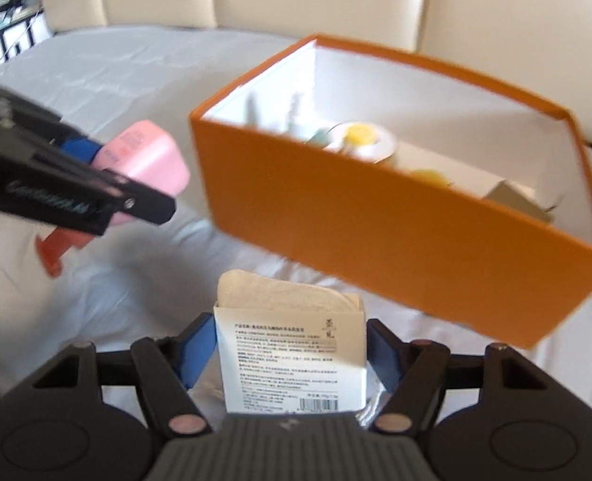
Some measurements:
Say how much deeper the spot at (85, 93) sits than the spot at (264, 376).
The spot at (85, 93) sits 371mm further back.
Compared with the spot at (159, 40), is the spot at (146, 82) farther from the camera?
Nope.
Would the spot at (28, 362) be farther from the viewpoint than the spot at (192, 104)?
Nope.
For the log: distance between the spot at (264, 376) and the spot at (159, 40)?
Estimated: 795mm.
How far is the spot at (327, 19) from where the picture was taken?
The depth is 540mm.
